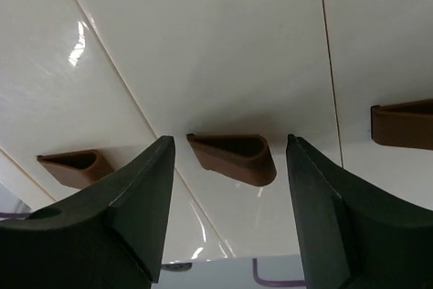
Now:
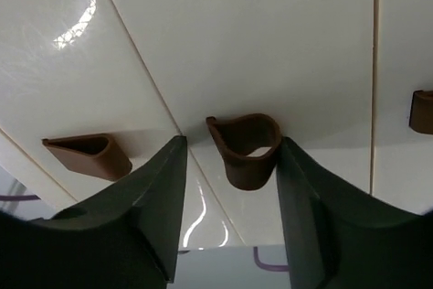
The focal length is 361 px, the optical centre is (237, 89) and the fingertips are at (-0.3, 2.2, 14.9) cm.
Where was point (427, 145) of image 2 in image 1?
[389, 157]
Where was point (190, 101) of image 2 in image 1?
[170, 118]
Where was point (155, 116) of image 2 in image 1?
[138, 132]
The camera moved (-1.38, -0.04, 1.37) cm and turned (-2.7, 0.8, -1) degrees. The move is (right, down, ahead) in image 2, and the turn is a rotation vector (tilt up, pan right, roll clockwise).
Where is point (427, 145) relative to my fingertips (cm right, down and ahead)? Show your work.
Match in image 1: (389, 157)
Lens distortion: small
Without the rotation = (389, 157) rotated by (2.7, -0.8, 1) degrees = (381, 142)
Disparity in x = 381 - 427 = -46 px
Pixels from centre = 381 - 237 = 144 px
Depth = (focal length * move right - pixels from centre * move ahead) / disparity = (361 * (-1.38) - 144 * 1.37) / (-46) = (-498.18 - 197.28) / (-46) = -695.46 / (-46) = 15.1 cm
Right of the camera = (x - centre x) * depth / focal length = (427 - 237) * 15.1 / 361 = 7.9 cm
Down from the camera = (y - centre y) * depth / focal length = (145 - 89) * 15.1 / 361 = 2.3 cm
From the fingertips = (right, down, depth) - fingertips = (7.9, 2.3, 15.1) - (-0.3, 2.2, 14.9) = (8.2, 0.1, 0.2) cm
Would closing now pinch that exact spot? no
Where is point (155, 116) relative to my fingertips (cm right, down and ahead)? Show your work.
Match in image 1: (138, 132)
Lens distortion: small
Without the rotation = (138, 132) rotated by (2.7, -0.8, 1) degrees = (132, 113)
Disparity in x = 132 - 155 = -23 px
Pixels from centre = 132 - 237 = -105 px
Depth = (focal length * move right - pixels from centre * move ahead) / disparity = (361 * (-1.38) - (-105) * 1.37) / (-23) = (-498.18 - (-143.85)) / (-23) = -354.33 / (-23) = 15.4 cm
Right of the camera = (x - centre x) * depth / focal length = (155 - 237) * 15.4 / 361 = -3.5 cm
Down from the camera = (y - centre y) * depth / focal length = (116 - 89) * 15.4 / 361 = 1.2 cm
From the fingertips = (right, down, depth) - fingertips = (-3.5, 1.2, 15.4) - (-0.3, 2.2, 14.9) = (-3.2, -1.0, 0.5) cm
Would closing now pinch that exact spot? maybe
